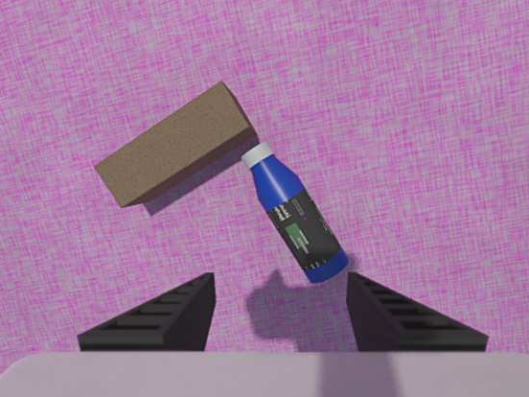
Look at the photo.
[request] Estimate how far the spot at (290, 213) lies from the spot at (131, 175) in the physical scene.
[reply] about 144 mm
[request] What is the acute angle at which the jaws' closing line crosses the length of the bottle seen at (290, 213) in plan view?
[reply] about 58 deg
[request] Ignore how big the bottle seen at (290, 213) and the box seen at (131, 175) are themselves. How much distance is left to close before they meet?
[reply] about 14 mm
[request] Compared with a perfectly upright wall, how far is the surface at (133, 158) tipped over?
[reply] about 90 deg
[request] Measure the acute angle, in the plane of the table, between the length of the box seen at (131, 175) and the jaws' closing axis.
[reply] about 31 deg
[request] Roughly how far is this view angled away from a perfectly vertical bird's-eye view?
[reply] about 8 deg
